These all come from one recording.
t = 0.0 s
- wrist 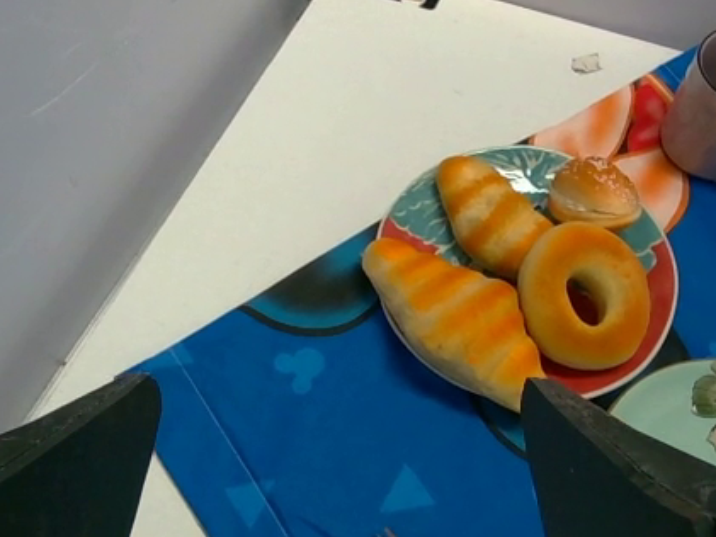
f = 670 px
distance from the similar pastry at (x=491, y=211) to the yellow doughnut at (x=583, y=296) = 3.5 inches.
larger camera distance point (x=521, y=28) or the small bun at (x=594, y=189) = Point (x=521, y=28).
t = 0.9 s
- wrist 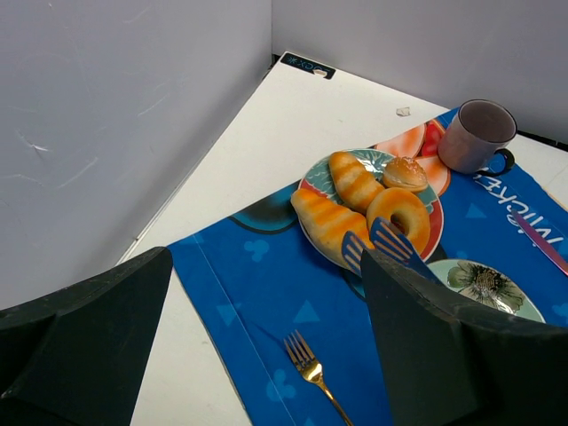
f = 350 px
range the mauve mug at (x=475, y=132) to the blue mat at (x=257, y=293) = 16.8 inches.
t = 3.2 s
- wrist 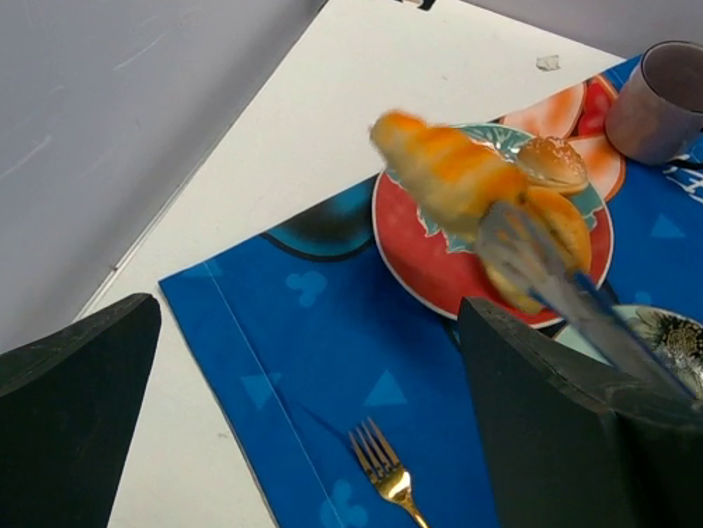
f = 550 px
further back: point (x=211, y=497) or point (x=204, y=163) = Point (x=204, y=163).
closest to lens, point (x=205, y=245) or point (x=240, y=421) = Point (x=240, y=421).
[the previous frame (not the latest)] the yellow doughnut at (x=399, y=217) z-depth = 18.3 inches.
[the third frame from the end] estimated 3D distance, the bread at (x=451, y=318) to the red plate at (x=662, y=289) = 6.6 inches.
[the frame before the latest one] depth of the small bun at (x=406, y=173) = 19.1 inches.
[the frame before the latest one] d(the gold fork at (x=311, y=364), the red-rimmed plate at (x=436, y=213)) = 11.1 inches.
